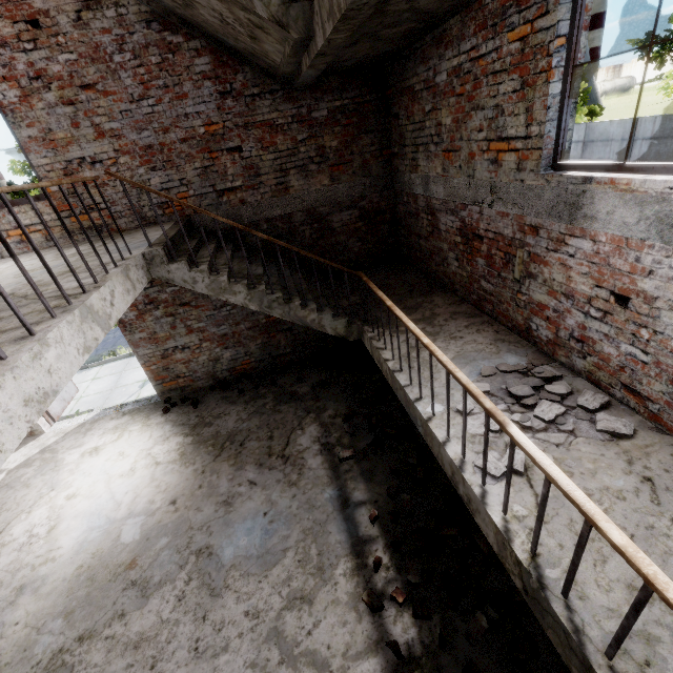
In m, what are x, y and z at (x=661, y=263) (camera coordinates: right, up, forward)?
(2.25, 0.51, 2.33)

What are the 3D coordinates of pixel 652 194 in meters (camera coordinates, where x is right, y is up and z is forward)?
(2.13, 0.96, 2.27)

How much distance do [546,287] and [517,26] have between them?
2318 millimetres

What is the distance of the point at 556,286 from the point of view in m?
3.28

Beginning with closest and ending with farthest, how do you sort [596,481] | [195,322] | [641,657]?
[641,657]
[596,481]
[195,322]

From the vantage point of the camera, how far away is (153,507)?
5051 millimetres

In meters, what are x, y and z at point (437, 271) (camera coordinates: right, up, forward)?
(1.70, 1.08, 5.64)

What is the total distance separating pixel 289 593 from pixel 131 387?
8954mm

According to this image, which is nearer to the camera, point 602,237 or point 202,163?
point 602,237

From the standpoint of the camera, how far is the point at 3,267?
472 centimetres

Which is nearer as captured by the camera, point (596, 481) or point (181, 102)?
point (596, 481)

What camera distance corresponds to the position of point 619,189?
247 cm

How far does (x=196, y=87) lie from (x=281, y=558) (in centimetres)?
675

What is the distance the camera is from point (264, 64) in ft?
16.3

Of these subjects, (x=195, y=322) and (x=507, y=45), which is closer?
(x=507, y=45)

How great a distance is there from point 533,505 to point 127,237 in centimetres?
598

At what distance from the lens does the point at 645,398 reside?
2.71m

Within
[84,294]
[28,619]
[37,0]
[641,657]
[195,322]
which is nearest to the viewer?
[641,657]

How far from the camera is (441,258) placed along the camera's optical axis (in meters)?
5.41

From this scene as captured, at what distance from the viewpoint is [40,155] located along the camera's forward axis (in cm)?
509

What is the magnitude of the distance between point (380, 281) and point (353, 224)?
1308 mm

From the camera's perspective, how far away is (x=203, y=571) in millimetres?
4117

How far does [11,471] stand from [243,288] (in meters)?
6.16
